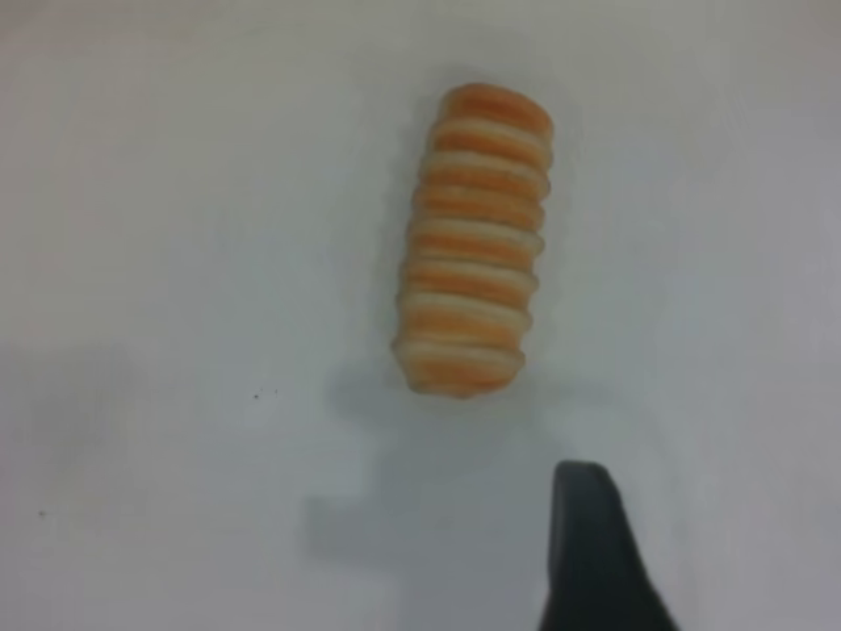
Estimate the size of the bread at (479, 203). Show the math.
Real size ≈ 14.2 cm
Edges: (453, 396), (496, 88)
Size in pixels = √((496 - 453)² + (396 - 88)²) = 311 px
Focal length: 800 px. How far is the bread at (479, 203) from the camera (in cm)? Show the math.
Distance from the camera = focal length · real size / size in pixels = 800 · 14.2 / 311 = 36.5 cm
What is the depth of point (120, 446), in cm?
36.1
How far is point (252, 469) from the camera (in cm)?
36.8
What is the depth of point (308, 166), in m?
0.387
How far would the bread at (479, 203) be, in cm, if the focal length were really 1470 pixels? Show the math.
Distance from the camera = focal length · real size / size in pixels = 1470 · 14.2 / 311 = 67.1 cm
